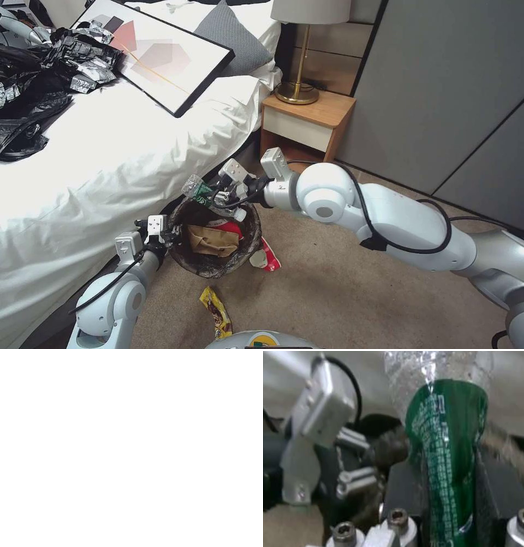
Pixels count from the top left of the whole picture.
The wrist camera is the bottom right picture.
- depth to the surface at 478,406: 4.6 in
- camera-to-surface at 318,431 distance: 10.7 in
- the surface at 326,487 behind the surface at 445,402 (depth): 7.3 in
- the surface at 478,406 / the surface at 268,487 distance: 9.3 in
